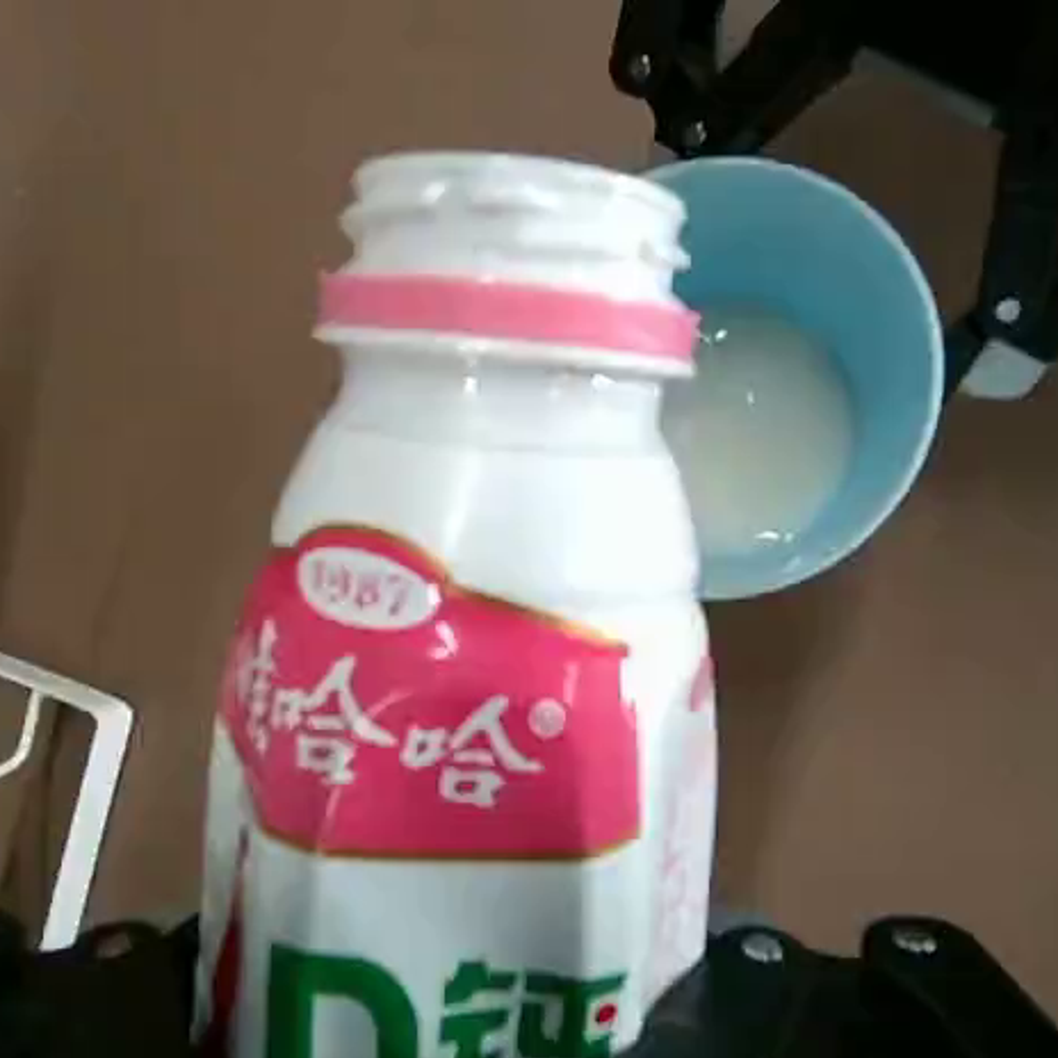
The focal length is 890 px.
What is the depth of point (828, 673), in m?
0.23
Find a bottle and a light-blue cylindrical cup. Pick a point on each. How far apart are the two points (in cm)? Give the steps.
Bottle: at (466, 758), depth: about 7.5 cm
Light-blue cylindrical cup: at (778, 240), depth: about 17.6 cm
Offset across the image: about 9.9 cm
Depth offset = 17.6 - 7.5 = 10.1 cm
Distance = sqrt(offset across the image^2 + depth offset^2) = sqrt(9.9^2 + 10.1^2) = 14.1 cm
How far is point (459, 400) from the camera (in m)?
0.08
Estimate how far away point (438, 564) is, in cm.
7.6
